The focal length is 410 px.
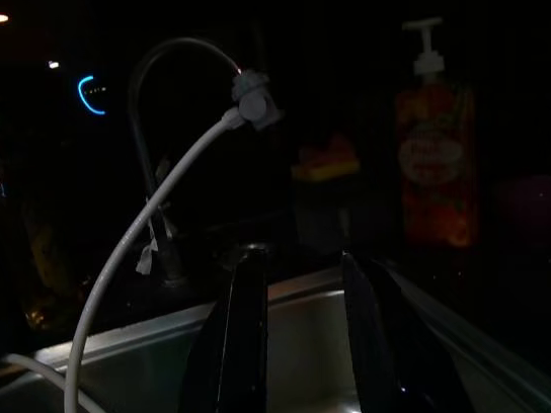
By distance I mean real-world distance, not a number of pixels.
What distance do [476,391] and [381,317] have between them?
1.110 ft

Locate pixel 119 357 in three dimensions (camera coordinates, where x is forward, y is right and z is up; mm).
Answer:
(462, -178, -172)

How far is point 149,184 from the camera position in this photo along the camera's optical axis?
494 mm

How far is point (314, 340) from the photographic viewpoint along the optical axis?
50.5 cm

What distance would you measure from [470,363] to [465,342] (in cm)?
1.9

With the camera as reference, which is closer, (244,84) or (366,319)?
(366,319)

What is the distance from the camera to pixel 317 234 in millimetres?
541

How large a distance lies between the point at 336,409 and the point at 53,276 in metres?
0.38

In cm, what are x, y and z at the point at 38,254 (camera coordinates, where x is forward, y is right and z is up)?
(46.0, -27.0, -5.5)

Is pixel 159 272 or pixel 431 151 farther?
pixel 159 272

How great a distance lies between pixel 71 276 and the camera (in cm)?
50.4

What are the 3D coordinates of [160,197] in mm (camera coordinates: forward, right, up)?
(402, -114, 9)

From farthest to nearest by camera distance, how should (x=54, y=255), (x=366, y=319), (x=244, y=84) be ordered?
(x=54, y=255)
(x=244, y=84)
(x=366, y=319)

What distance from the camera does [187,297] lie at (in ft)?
1.64

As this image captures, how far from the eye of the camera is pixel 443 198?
474 millimetres

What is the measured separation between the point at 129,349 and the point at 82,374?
0.179 ft

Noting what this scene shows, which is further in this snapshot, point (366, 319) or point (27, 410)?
point (27, 410)

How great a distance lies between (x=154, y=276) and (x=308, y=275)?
20.8 cm

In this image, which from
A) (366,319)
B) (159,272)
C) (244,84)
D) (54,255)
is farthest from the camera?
(159,272)

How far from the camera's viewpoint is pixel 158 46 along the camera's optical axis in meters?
0.42

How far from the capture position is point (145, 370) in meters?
0.47

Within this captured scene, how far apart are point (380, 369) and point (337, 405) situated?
0.50 metres

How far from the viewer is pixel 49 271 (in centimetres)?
47.0
